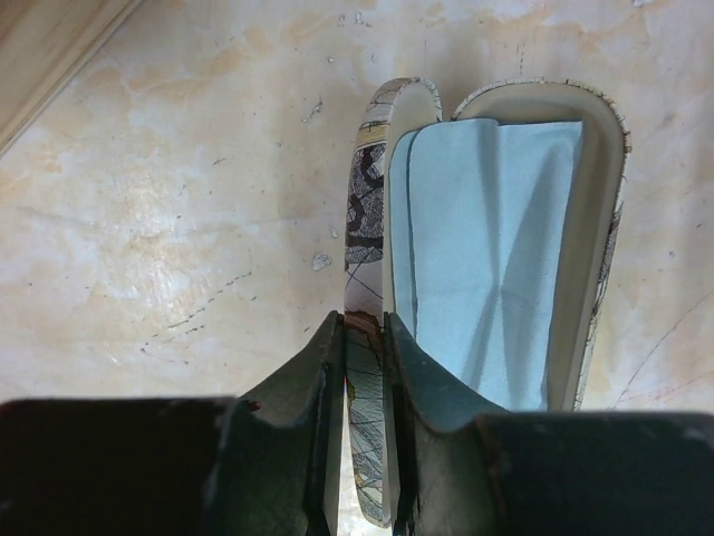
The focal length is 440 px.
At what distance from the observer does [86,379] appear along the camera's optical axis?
0.21 meters

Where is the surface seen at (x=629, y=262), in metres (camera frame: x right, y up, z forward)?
(0.125, 0.003, 0.202)

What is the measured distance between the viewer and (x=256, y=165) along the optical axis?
18.7 cm

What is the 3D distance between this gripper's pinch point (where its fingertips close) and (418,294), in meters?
0.03

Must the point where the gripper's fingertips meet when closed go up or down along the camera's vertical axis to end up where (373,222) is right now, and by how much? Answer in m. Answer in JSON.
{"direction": "up", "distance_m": 0.031}

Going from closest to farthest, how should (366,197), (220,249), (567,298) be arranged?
(366,197) < (567,298) < (220,249)

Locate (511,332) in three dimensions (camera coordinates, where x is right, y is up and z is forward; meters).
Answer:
(0.059, -0.025, 0.174)

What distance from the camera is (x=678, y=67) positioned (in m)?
0.18

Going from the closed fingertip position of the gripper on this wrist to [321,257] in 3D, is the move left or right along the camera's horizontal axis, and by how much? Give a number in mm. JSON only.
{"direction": "left", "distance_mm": 20}

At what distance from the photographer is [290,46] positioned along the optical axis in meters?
0.17

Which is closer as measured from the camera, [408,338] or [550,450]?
[550,450]

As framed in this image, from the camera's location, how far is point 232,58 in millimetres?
176

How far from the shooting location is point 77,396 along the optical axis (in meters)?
0.22

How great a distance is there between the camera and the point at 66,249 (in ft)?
0.64

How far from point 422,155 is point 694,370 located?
187mm

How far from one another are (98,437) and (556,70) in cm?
20.1

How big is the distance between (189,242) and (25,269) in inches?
3.05

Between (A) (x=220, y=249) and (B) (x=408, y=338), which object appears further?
(A) (x=220, y=249)

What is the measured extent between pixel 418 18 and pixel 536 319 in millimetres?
127

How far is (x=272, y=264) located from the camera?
19.9 cm

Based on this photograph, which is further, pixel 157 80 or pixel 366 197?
pixel 157 80

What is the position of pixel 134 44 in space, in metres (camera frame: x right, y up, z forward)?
(-0.092, 0.090, 0.173)

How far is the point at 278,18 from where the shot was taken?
17.2 cm

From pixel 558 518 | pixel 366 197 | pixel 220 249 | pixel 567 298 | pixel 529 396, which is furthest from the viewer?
pixel 220 249

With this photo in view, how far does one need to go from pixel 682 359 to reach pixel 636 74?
5.50 inches

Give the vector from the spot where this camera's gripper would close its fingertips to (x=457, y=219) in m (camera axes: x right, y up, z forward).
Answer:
(0.033, 0.037, 0.009)

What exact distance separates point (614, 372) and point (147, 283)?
9.12 inches
